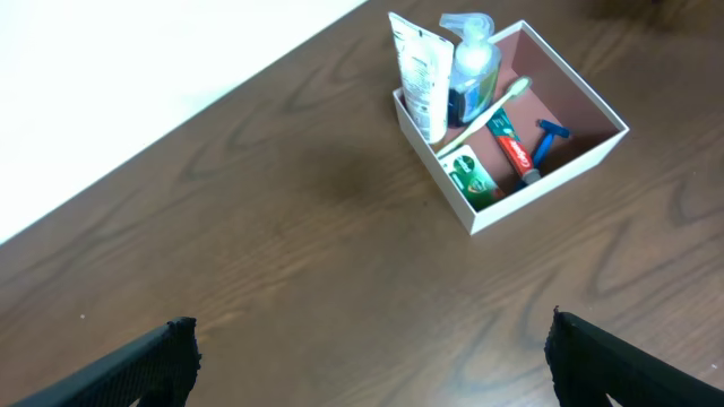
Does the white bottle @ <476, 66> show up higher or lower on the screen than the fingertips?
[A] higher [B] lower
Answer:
[A] higher
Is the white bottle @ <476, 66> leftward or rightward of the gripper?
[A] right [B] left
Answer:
[A] right
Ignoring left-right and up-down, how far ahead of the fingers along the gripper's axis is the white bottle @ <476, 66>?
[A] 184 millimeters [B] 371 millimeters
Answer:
[B] 371 millimeters
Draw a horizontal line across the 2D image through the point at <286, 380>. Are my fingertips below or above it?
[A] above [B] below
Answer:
[A] above
